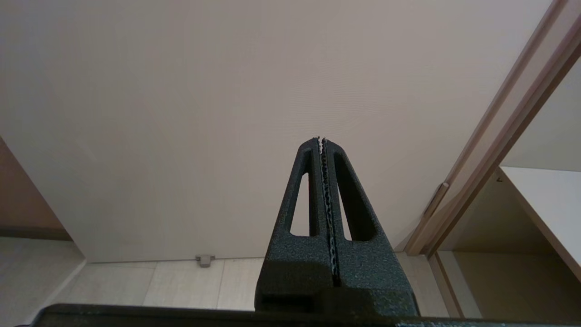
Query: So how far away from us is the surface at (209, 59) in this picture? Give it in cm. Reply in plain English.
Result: The surface at (209, 59) lies at roughly 45.5 centimetres from the camera.
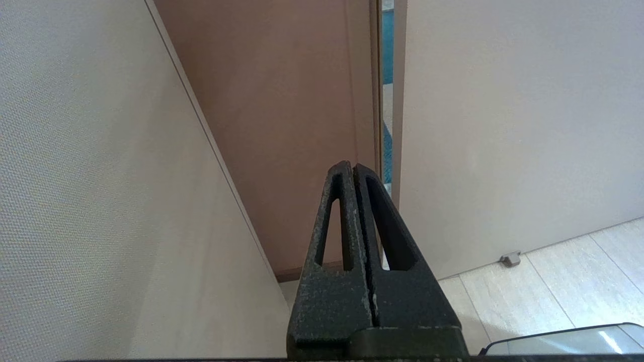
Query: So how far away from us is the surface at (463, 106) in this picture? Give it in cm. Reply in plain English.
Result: The surface at (463, 106) lies at roughly 51.7 centimetres from the camera.
